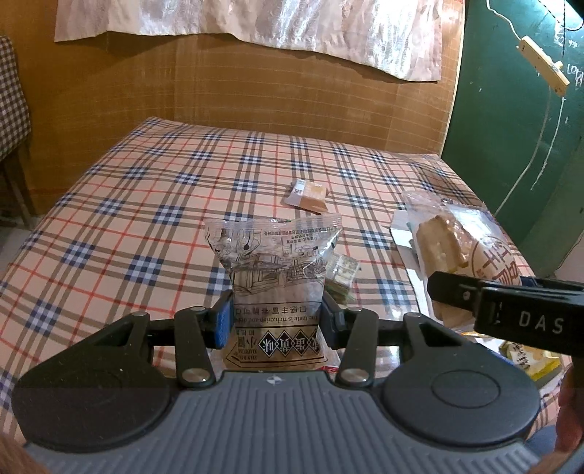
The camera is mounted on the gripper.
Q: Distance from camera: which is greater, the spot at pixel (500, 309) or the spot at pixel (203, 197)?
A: the spot at pixel (203, 197)
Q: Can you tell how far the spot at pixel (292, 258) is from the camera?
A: around 14.1cm
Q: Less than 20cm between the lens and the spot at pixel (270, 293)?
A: yep
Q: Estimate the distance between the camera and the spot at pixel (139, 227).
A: around 32.9cm
